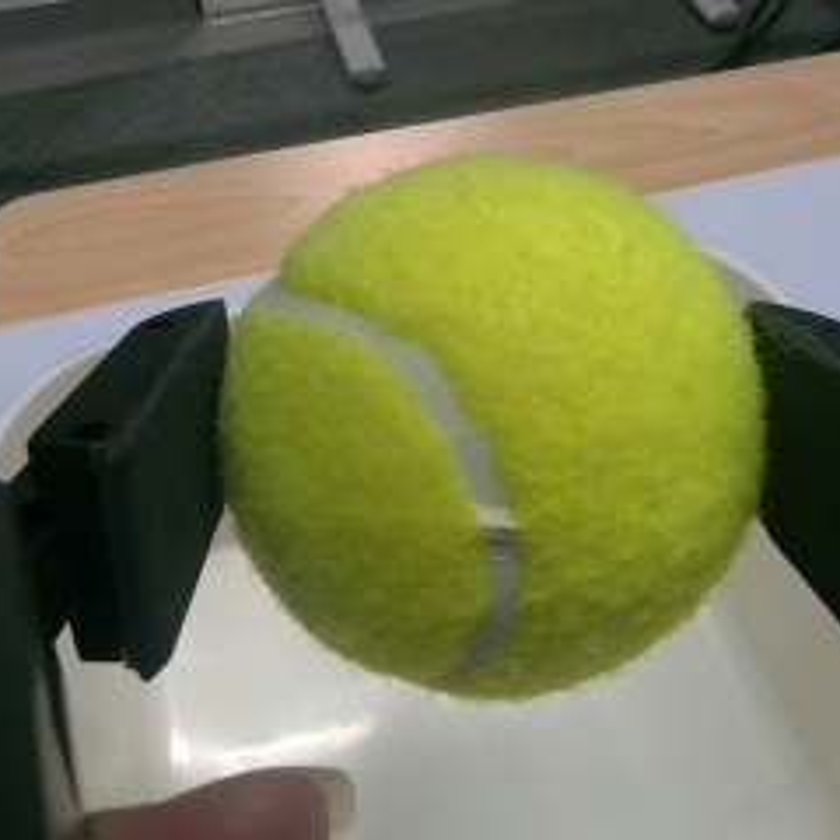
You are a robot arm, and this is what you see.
8 centimeters wide hole, the tennis ball pass or not
(yes/no) -> yes
